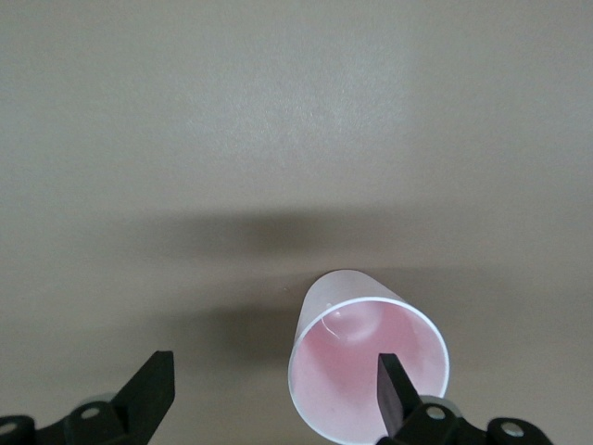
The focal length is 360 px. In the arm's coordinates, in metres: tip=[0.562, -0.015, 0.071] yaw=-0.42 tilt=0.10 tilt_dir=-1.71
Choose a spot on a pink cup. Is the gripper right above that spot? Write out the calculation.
Pink cup: at (353, 319)
Where the gripper would land: (280, 296)
Offset right in the picture ≈ 0.049 m
Offset up in the picture ≈ -0.017 m
Picture right, in the arm's axes = (cos(yaw), sin(yaw)) = (cos(-0.42), sin(-0.42)) = (0.913, -0.408)
Picture up, in the arm's axes = (-sin(yaw), cos(yaw)) = (0.408, 0.913)
Move = offset right × picture right + offset up × picture up = 0.049 × (0.913, -0.408) + (-0.017) × (0.408, 0.913) = (0.038, -0.036) m
Goal = tip + move = (0.562, -0.015) + (0.038, -0.036) = (0.600, -0.051) m
Length of the move = √(0.038² + (-0.036)²) = 0.052 m
Lined up (within 0.02 m)? 0.052 ≥ 0.02, so no
